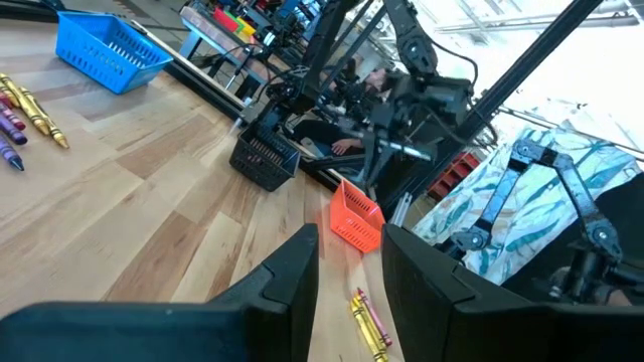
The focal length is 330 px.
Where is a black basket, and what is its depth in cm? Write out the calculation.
Location: (265, 157)
Edges: (237, 139), (293, 176)
Apparent size = sqrt((293 - 237)^2 + (176 - 139)^2) = 67 px
Actual size: about 10.6 cm
Depth = focal length * actual size / apparent size = 330 * 10.6 / 67 = 52.2 cm
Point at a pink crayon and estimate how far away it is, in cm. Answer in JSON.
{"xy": [360, 293], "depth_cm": 48.4}
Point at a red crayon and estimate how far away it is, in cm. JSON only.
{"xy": [5, 111], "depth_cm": 30.5}
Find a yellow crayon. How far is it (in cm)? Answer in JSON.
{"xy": [58, 137], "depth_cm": 32.4}
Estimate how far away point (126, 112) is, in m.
0.452
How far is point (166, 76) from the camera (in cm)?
65.1
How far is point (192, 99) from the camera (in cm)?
65.5
